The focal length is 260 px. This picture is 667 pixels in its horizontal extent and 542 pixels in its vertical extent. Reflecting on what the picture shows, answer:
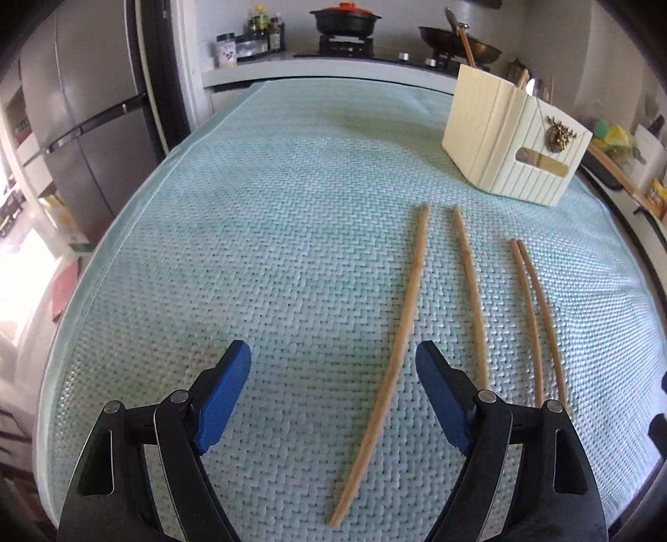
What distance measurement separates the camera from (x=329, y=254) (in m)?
0.172

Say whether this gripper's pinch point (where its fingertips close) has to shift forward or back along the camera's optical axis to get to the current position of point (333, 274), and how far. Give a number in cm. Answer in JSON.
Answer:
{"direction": "forward", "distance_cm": 3.2}

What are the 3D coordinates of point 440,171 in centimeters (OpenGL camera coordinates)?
(12.1, 11.6, -25.2)

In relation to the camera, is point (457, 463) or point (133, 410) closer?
point (133, 410)

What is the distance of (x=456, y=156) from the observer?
0.257 meters

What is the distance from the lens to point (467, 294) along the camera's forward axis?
156 mm

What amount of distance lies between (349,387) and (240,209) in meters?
0.158

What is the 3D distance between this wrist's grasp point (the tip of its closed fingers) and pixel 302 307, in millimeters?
29

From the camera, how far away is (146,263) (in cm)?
16.3

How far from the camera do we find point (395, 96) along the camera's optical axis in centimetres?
43.8

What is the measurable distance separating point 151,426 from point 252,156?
0.885 feet

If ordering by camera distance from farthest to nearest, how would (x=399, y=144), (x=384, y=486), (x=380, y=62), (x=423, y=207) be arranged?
(x=380, y=62), (x=399, y=144), (x=423, y=207), (x=384, y=486)

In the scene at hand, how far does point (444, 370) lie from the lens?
0.087 meters

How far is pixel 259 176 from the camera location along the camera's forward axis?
22.8 cm

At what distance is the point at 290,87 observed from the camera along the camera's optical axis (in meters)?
0.460

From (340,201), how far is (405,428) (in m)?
0.170

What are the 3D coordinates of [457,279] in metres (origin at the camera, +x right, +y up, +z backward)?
(0.086, -0.002, -0.163)

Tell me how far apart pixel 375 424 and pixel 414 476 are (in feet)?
0.116

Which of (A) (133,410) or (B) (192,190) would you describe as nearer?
(A) (133,410)

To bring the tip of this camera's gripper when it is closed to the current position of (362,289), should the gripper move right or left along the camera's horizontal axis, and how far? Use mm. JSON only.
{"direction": "right", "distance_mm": 19}

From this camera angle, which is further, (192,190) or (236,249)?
(192,190)

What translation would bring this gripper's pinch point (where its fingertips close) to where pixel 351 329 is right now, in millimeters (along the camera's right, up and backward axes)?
(11, 5, -10)

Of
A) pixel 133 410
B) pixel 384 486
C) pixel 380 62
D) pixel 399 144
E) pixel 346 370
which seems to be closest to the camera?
pixel 133 410

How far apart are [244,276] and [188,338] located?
0.054 meters

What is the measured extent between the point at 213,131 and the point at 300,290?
31.2 centimetres

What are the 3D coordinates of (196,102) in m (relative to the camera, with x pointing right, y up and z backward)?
(-0.367, 0.473, -0.512)

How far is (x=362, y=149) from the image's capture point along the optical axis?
0.265 meters
